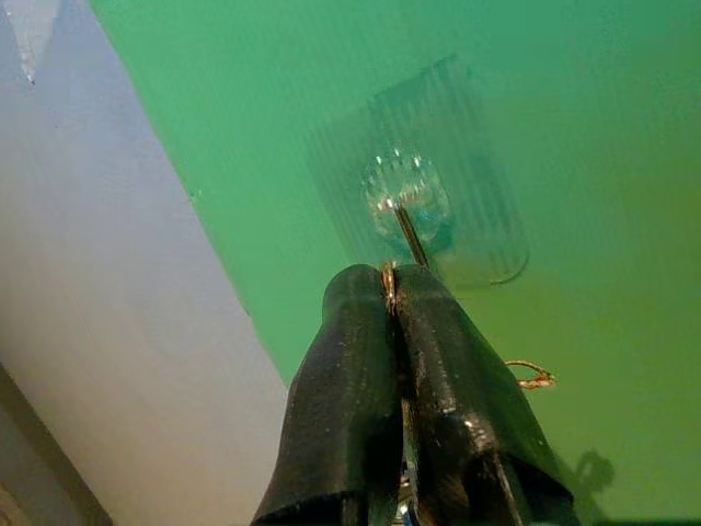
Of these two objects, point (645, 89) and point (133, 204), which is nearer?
point (645, 89)

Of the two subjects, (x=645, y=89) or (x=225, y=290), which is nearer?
(x=645, y=89)

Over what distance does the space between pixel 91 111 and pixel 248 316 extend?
0.131 m

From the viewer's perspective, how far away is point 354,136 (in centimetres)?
13.1

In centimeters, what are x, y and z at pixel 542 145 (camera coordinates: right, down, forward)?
(4.5, -2.6, 10.4)

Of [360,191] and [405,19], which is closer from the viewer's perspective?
[405,19]

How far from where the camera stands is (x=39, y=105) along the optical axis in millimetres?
258

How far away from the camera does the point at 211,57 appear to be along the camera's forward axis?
0.150 meters

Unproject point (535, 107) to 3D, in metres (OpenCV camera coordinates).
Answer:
(0.042, -0.034, 0.101)

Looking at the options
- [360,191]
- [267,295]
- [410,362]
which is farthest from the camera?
[267,295]

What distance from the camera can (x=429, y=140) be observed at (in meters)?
0.119

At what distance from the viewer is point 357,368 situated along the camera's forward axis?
63 mm

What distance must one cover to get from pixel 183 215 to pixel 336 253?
9.4 centimetres

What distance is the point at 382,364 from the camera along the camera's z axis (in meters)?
0.066

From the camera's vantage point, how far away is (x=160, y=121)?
185mm

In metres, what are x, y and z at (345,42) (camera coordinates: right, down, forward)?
(-0.001, -0.058, 0.119)

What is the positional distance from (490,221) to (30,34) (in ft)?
0.842

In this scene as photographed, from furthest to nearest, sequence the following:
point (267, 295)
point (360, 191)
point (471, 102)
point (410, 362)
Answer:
point (267, 295) > point (360, 191) > point (471, 102) > point (410, 362)

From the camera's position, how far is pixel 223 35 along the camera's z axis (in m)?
0.143

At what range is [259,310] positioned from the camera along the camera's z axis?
0.203 m

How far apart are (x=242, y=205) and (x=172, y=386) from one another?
0.201 metres

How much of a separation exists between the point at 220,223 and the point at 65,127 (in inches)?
5.27

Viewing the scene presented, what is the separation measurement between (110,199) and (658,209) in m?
0.257
